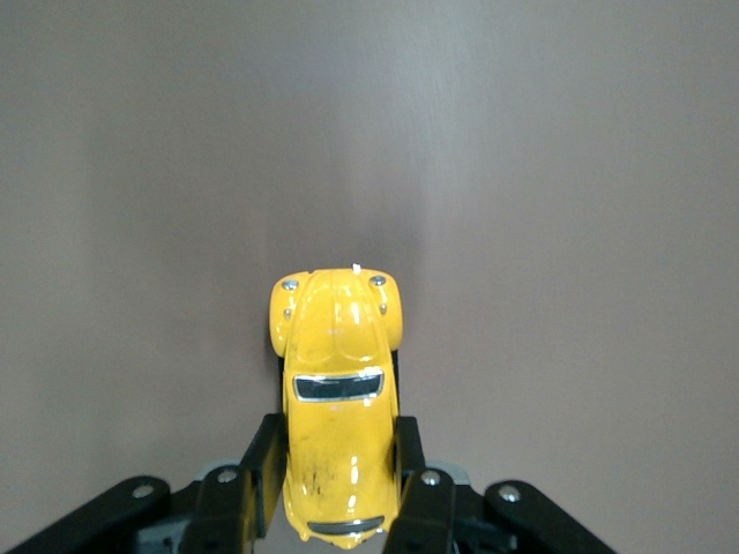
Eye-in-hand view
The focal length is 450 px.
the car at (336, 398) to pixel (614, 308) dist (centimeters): 14
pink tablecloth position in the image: No pink tablecloth in this image.
